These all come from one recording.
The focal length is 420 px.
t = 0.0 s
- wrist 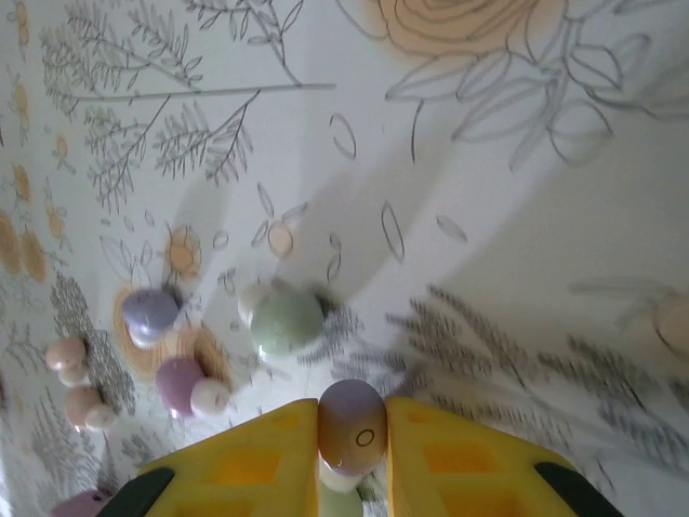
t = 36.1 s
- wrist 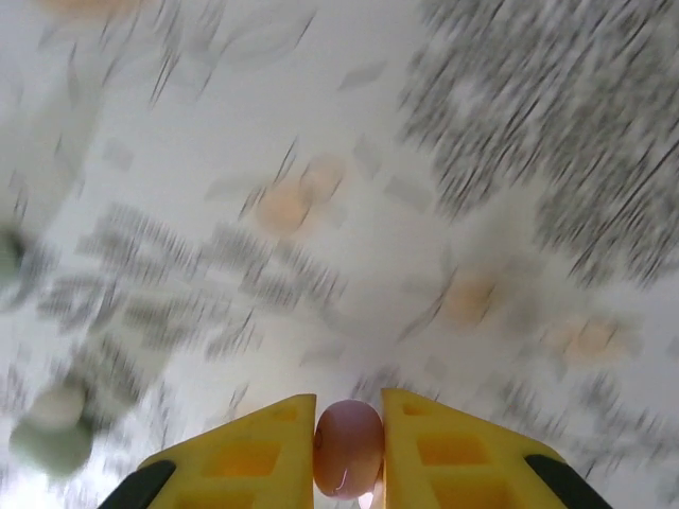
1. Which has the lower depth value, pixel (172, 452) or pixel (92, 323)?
Pixel (172, 452).
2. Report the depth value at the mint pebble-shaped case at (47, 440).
11 centimetres.
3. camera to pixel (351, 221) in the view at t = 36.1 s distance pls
10 centimetres.
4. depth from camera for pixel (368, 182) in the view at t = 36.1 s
9 centimetres.
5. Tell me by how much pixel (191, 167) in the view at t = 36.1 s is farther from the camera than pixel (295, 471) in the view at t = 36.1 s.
4 centimetres.
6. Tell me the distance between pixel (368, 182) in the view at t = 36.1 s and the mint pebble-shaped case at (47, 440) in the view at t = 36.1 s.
11 centimetres.
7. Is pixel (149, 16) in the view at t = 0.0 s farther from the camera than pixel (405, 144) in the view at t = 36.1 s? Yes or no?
Yes.
